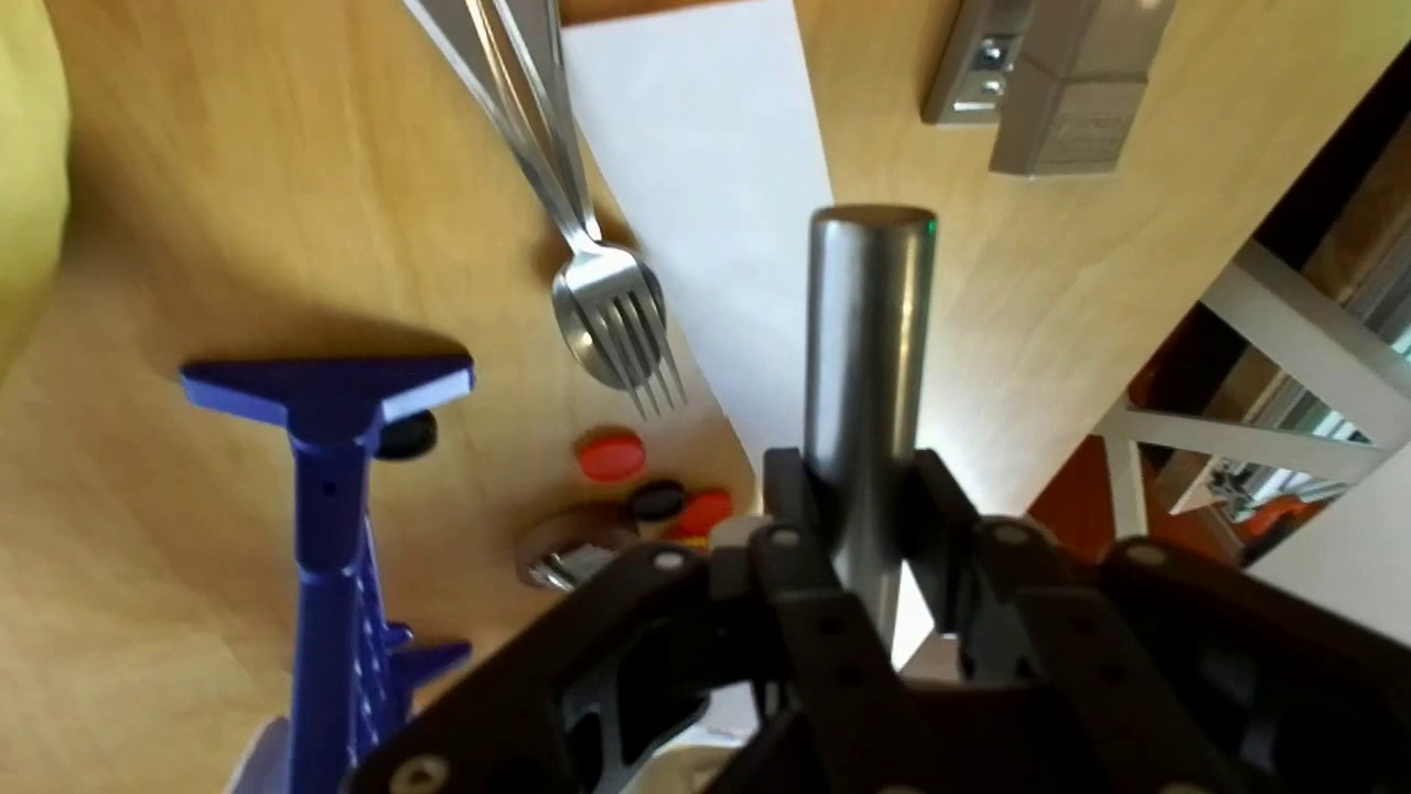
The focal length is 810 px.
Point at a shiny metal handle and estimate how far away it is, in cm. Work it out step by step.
Pixel: (874, 240)
Edge pixels: (806, 417), (915, 426)
Size in the image = √((915 - 806)² + (426 - 417)²) = 109 px
Actual size ≈ 2.0 cm
Depth = focal length · actual size / size in the image = 810 · 2.0 / 109 = 14.9 cm
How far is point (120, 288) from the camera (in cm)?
26.2
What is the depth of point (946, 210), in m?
0.32
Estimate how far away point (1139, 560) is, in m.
0.12
